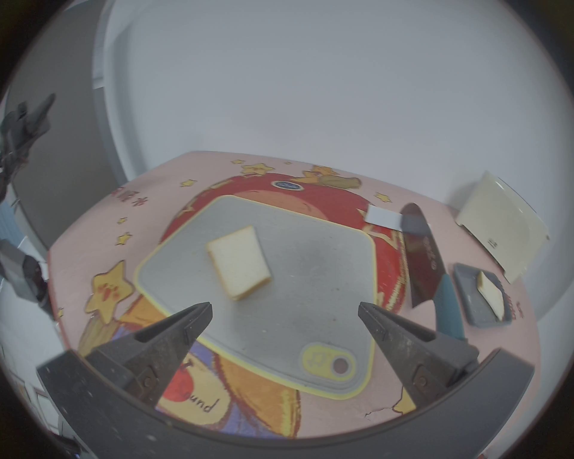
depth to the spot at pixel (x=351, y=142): 36.7 cm
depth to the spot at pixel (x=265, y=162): 50.1 cm
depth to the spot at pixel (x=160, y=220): 26.1 cm
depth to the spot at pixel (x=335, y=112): 34.1 cm
